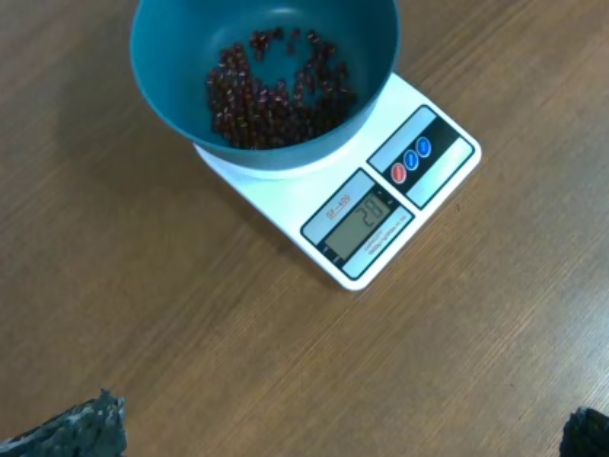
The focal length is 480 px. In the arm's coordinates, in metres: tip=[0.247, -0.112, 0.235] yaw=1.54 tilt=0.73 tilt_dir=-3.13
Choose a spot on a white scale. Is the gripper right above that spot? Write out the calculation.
White scale: at (351, 203)
Where the gripper would land: (363, 406)
Offset right in the image ≈ -0.007 m
Offset up in the image ≈ 0.145 m
Image right, in the arm's axes = (cos(yaw), sin(yaw)) = (cos(1.54), sin(1.54)) = (0.031, 1.000)
Image up, in the arm's axes = (-sin(yaw), cos(yaw)) = (-1.000, 0.031)
Move = offset right × image right + offset up × image up = -0.007 × (0.031, 1.000) + 0.145 × (-1.000, 0.031) = (-0.145, -0.003) m
Target = tip + move = (0.247, -0.112) + (-0.145, -0.003) = (0.102, -0.115) m
Distance to move = √((-0.145)² + (-0.003)²) = 0.145 m
Lined up (within 0.02 m)? 0.145 ≥ 0.02, so no
